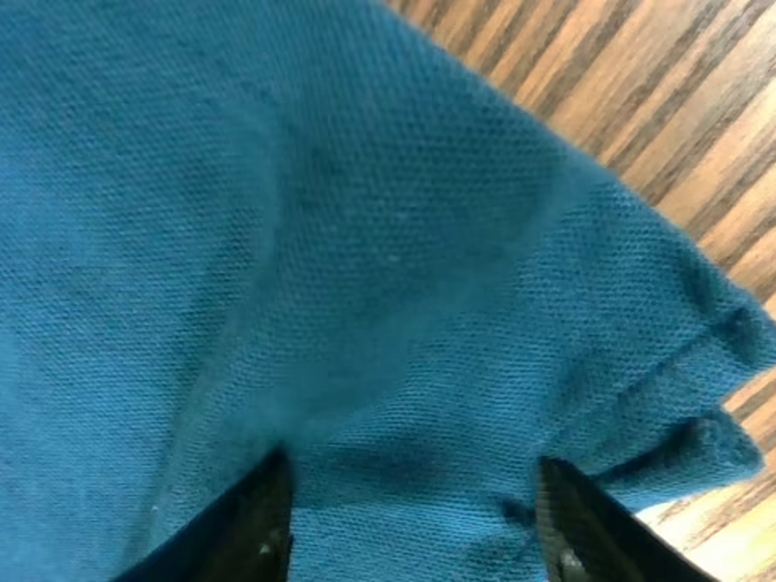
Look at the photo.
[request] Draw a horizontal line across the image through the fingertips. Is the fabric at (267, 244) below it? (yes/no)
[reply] no
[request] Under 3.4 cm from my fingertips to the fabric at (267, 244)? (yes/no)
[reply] no
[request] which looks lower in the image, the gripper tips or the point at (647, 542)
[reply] the point at (647, 542)
